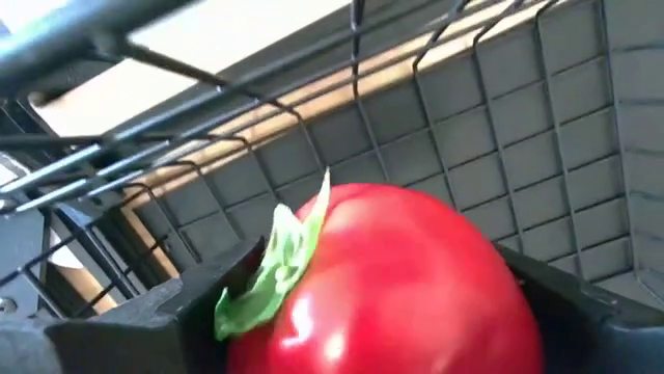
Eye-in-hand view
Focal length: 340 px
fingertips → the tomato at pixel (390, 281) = 4.1 cm.
